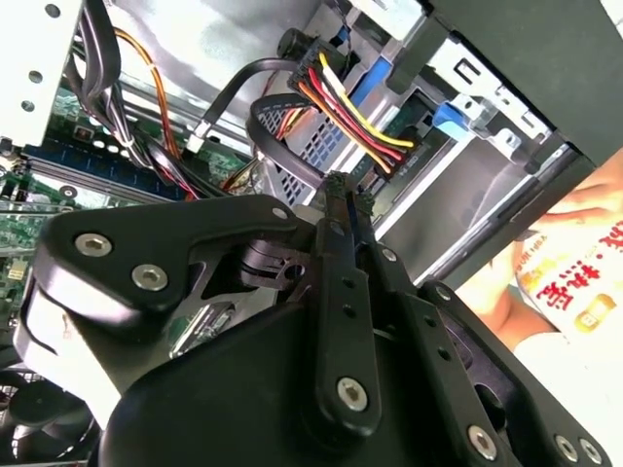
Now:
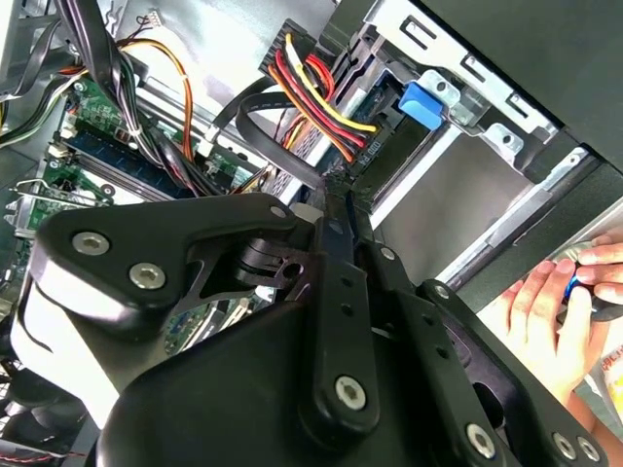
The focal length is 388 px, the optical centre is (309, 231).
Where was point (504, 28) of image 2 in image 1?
[533, 65]
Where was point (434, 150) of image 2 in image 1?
[451, 153]
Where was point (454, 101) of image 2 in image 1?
[476, 115]
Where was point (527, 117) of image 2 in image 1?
[533, 127]
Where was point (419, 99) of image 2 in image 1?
[452, 118]
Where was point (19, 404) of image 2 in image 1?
[25, 426]
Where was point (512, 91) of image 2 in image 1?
[527, 109]
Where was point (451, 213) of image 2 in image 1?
[435, 186]
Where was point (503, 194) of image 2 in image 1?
[488, 172]
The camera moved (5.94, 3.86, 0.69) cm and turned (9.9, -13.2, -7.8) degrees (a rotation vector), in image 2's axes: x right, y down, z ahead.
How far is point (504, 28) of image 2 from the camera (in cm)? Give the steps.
Same point in image 1: (533, 65)
Lens distortion: small
Without the rotation = (533, 65) rotated by (-9.9, 13.2, 7.8) degrees = (675, 158)
Parallax in x = 675 - 504 = 171 px
Pixels from centre = 675 - 309 = 366 px
Depth = (focal length * move right - pixels from centre * move ahead) / parallax = (388 * 5.94 - 366 * 0.69) / 171 = (2304.72 - 252.54) / 171 = 2052.18 / 171 = 12.0 cm
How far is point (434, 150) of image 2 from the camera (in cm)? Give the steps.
Same point in image 1: (451, 153)
Lens distortion: small
Without the rotation = (451, 153) rotated by (-9.9, 13.2, 7.8) degrees = (566, 244)
Parallax in x = 566 - 434 = 132 px
Pixels from centre = 566 - 309 = 257 px
Depth = (focal length * move right - pixels from centre * move ahead) / parallax = (388 * 5.94 - 257 * 0.69) / 132 = (2304.72 - 177.33) / 132 = 2127.39 / 132 = 16.1 cm
